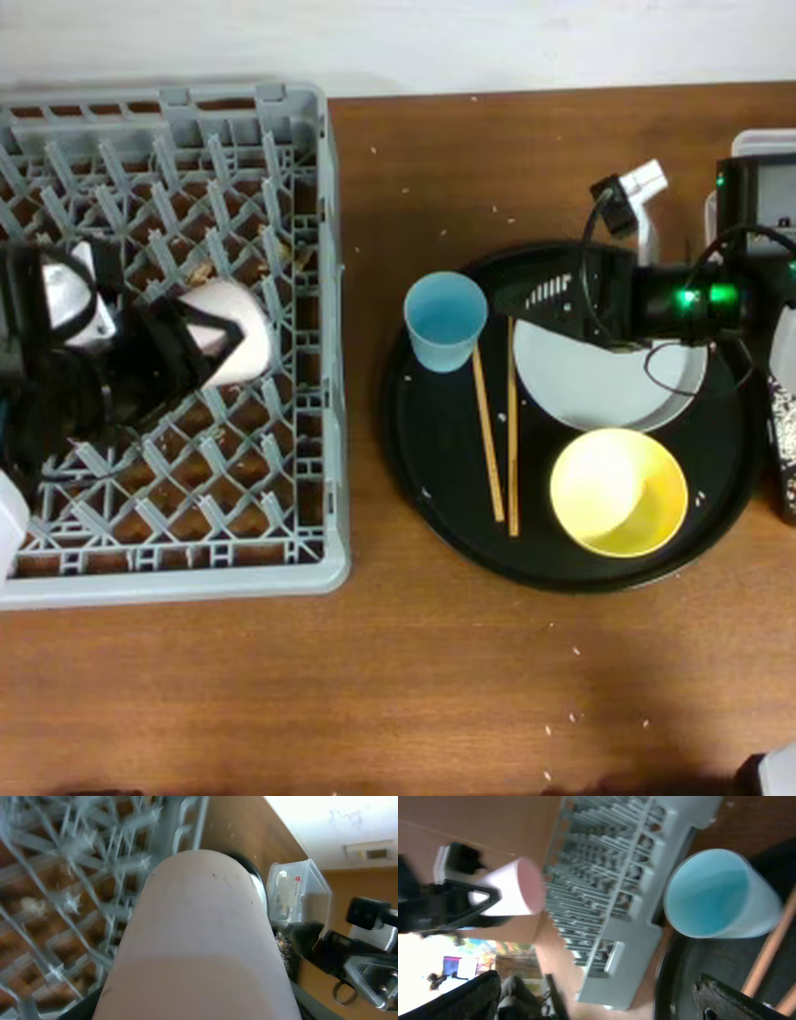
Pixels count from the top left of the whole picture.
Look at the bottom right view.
Prompt: can u tell if the light-blue cup at (721, 895) is left or right of gripper
Response: right

Prompt: if the hand moves 10 cm straight ahead, does it still fall short of the light-blue cup at (721, 895)
Response: yes

